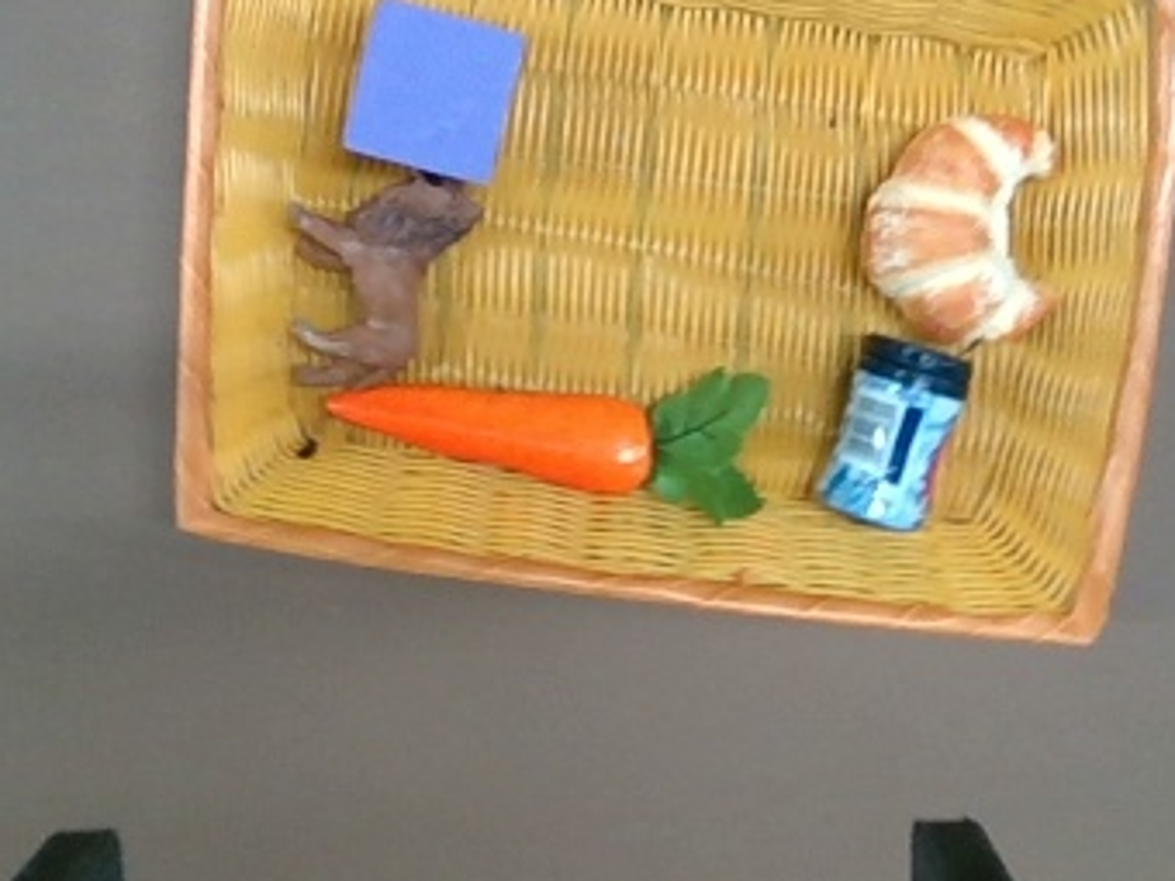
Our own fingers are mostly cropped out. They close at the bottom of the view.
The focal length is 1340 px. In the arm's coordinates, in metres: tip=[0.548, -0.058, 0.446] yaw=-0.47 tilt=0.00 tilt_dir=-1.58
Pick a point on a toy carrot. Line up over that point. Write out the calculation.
Toy carrot: at (585, 440)
Where the gripper would land: (577, 372)
Error right in the image ≈ 0.004 m
Error up in the image ≈ -0.026 m
Image right, in the arm's axes = (cos(yaw), sin(yaw)) = (cos(-0.47), sin(-0.47)) = (0.892, -0.453)
Image up, in the arm's axes = (-sin(yaw), cos(yaw)) = (0.453, 0.892)
Move = error right × image right + error up × image up = 0.004 × (0.892, -0.453) + (-0.026) × (0.453, 0.892) = (-0.008, -0.025) m
New position = tip + move = (0.548, -0.058) + (-0.008, -0.025) = (0.540, -0.083) m
Length of the move = √((-0.008)² + (-0.025)²) = 0.026 m
Lined up to begin with (within 0.02 m)? 0.026 ≥ 0.02, so no
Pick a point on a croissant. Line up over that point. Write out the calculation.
Croissant: at (938, 215)
Where the gripper would land: (577, 372)
Error right in the image ≈ 0.151 m
Error up in the image ≈ 0.070 m
Image right, in the arm's axes = (cos(yaw), sin(yaw)) = (cos(-0.47), sin(-0.47)) = (0.892, -0.453)
Image up, in the arm's axes = (-sin(yaw), cos(yaw)) = (0.453, 0.892)
Move = error right × image right + error up × image up = 0.151 × (0.892, -0.453) + 0.070 × (0.453, 0.892) = (0.166, -0.006) m
New position = tip + move = (0.548, -0.058) + (0.166, -0.006) = (0.714, -0.064) m
Length of the move = √(0.166² + (-0.006)²) = 0.166 m
Lined up to begin with (within 0.02 m)? 0.166 ≥ 0.02, so no
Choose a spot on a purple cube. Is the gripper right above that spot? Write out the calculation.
Purple cube: at (440, 74)
Where the gripper would land: (577, 372)
Error right in the image ≈ -0.051 m
Error up in the image ≈ 0.127 m
Image right, in the arm's axes = (cos(yaw), sin(yaw)) = (cos(-0.47), sin(-0.47)) = (0.892, -0.453)
Image up, in the arm's axes = (-sin(yaw), cos(yaw)) = (0.453, 0.892)
Move = error right × image right + error up × image up = -0.051 × (0.892, -0.453) + 0.127 × (0.453, 0.892) = (0.012, 0.136) m
New position = tip + move = (0.548, -0.058) + (0.012, 0.136) = (0.560, 0.078) m
Length of the move = √(0.012² + 0.136²) = 0.137 m
Lined up (within 0.02 m)? 0.137 ≥ 0.02, so no
